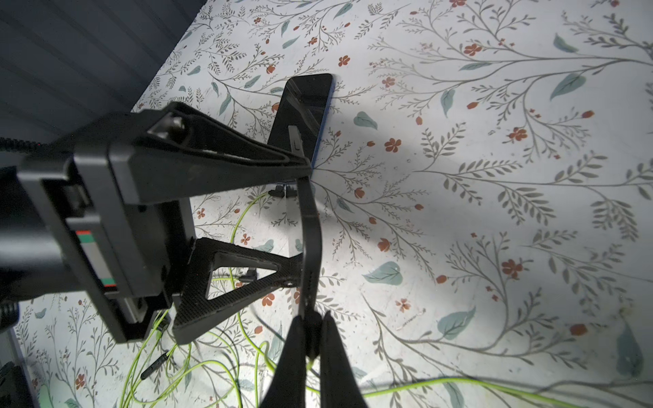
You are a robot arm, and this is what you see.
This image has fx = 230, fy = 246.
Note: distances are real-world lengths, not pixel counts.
[INFO] distance between the spot at (280,128) and the spot at (271,135): 0.014 m
[INFO] less depth (the spot at (63,365) vs the spot at (567,265)): the spot at (567,265)
[INFO] the spot at (271,135) compared to the spot at (355,224), nearer: the spot at (355,224)
[INFO] greater camera distance (the spot at (280,128), the spot at (466,267)): the spot at (280,128)
[INFO] point-to-point distance the spot at (355,224)–the spot at (466,267): 0.098 m
[INFO] the spot at (409,271) camera range: 0.200 m
[INFO] line length the spot at (63,365) to the spot at (409,271): 0.440 m
